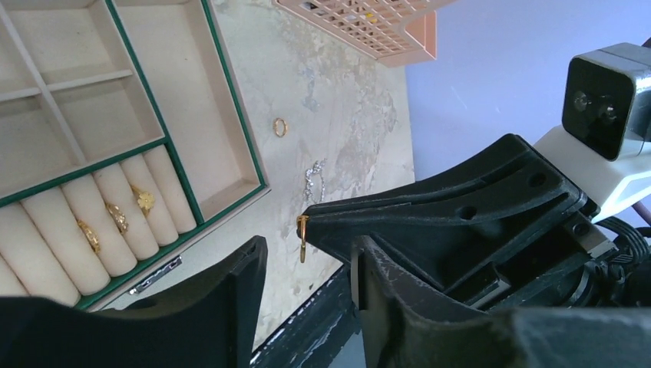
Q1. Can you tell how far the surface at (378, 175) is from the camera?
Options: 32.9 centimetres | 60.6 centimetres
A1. 60.6 centimetres

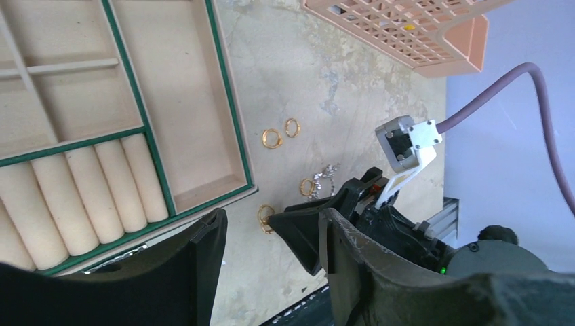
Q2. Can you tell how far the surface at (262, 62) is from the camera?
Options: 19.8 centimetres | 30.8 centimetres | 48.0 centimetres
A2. 30.8 centimetres

